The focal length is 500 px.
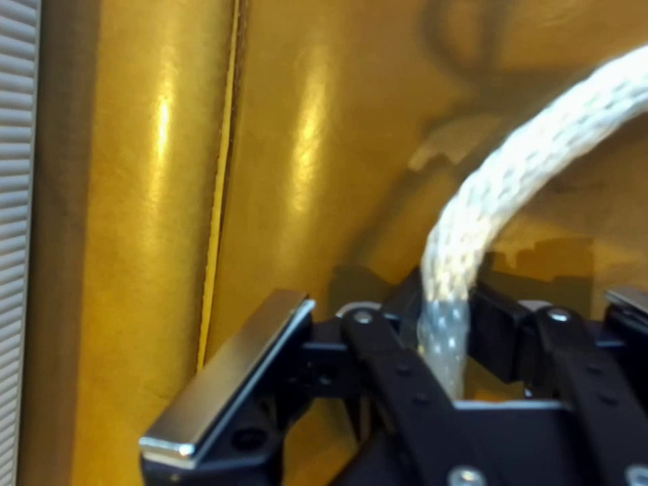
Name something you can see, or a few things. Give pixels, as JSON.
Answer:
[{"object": "rope", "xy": [513, 176]}]

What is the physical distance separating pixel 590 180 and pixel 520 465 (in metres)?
0.107

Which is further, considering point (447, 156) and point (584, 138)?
point (447, 156)

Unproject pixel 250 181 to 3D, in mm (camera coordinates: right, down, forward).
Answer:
(-26, -22, 179)

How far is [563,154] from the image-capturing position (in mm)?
135

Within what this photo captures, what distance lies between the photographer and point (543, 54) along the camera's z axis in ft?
0.496

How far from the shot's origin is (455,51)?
0.157m

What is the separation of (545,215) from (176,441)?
0.129 m

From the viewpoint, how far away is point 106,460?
0.685 feet

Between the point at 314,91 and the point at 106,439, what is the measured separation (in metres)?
0.161

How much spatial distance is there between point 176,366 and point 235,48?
0.401 ft

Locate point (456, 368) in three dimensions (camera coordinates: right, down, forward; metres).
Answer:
(0.026, 0.025, 0.097)

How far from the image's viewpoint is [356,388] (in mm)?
120

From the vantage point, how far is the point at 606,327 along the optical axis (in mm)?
117

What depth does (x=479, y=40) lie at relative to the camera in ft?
0.507

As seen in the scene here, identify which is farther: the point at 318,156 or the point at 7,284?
the point at 7,284

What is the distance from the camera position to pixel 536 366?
0.316 feet

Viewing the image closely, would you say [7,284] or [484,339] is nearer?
[484,339]
